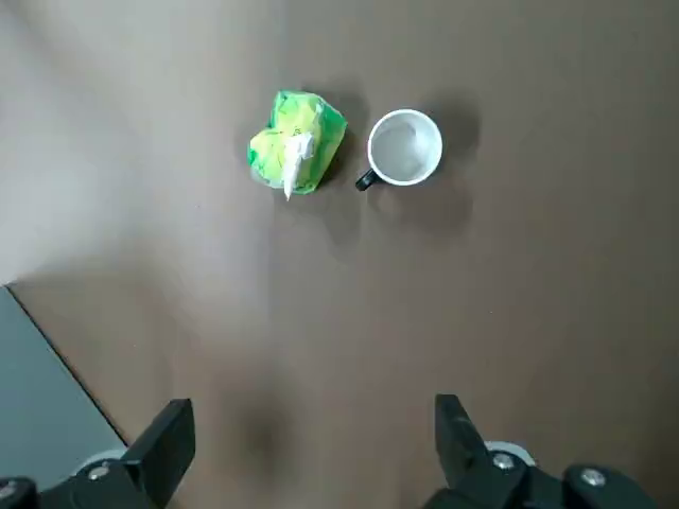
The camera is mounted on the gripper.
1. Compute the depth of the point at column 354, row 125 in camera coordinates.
~603 millimeters
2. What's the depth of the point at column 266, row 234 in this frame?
~631 millimeters
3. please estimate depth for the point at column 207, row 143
~610 millimeters
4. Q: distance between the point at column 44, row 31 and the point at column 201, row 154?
~278 millimeters
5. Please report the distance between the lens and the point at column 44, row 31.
~588 millimeters
